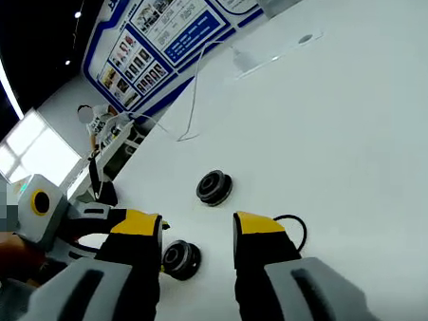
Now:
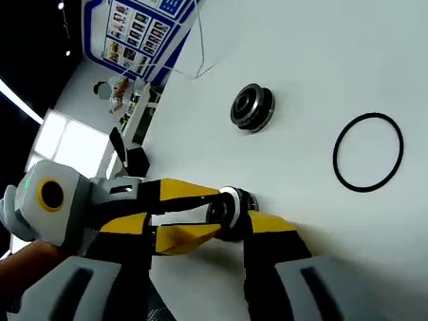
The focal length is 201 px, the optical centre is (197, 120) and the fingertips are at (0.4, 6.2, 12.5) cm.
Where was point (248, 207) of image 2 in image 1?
[193, 258]
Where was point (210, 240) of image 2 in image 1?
[161, 275]
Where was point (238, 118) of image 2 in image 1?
[202, 193]
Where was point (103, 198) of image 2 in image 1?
[78, 215]
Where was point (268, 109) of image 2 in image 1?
[225, 192]
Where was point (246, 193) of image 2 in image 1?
[194, 247]
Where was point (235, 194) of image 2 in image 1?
[186, 246]
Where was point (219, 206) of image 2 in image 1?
[172, 252]
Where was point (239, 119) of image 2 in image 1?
[202, 194]
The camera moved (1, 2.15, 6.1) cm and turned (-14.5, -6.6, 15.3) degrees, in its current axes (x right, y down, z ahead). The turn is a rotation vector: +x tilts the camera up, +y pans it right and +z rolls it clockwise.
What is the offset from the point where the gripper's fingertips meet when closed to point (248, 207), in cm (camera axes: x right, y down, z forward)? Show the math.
In image 1: (193, 258)
Lens distortion: too large to triangulate
Depth ≈ 12.5 cm
Right of the camera ≈ 3.5 cm
Down from the camera ≈ 5.9 cm
Offset = (right, down, depth) - fingertips = (3.5, 5.9, 12.5) - (0.4, 6.2, 12.5) = (3.1, -0.3, 0.0) cm
Would the fingertips close on that exact spot? maybe
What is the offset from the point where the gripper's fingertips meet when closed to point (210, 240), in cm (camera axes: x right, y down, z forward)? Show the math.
In image 1: (161, 275)
Lens distortion: too large to triangulate
Depth ≈ 15.5 cm
Right of the camera ≈ 1.1 cm
Down from the camera ≈ 10.6 cm
Offset = (right, down, depth) - fingertips = (1.1, 10.6, 15.5) - (0.4, 6.2, 12.5) = (0.7, 4.4, 3.0) cm
Would the fingertips close on that exact spot? no
